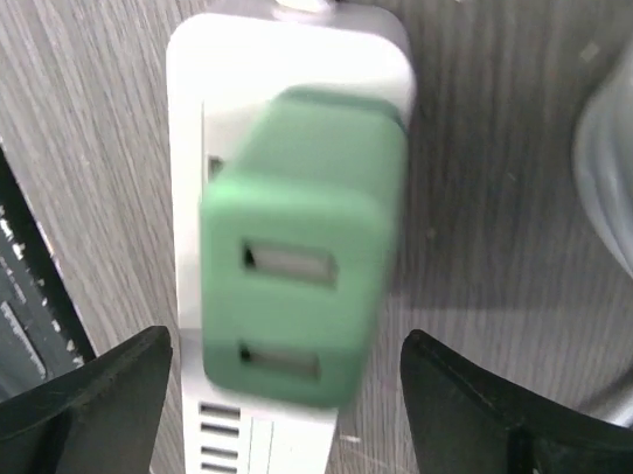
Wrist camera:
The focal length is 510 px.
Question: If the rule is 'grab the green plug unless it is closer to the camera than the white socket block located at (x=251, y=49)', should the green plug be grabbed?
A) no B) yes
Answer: A)

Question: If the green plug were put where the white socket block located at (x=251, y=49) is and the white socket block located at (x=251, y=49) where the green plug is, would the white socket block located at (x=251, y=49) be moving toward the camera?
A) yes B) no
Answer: A)

